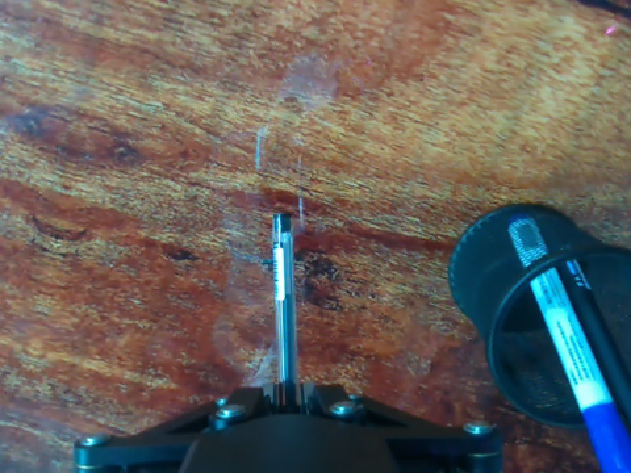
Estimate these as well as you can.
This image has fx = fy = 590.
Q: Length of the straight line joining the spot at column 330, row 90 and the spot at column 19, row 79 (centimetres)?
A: around 17.8 cm
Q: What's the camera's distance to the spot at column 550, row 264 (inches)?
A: around 10.4 in
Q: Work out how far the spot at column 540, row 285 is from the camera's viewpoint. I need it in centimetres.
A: around 31.3 cm
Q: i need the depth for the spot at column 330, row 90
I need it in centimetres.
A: around 33.6 cm
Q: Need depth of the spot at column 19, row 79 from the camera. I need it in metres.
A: around 0.335 m
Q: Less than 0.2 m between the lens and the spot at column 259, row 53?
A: no
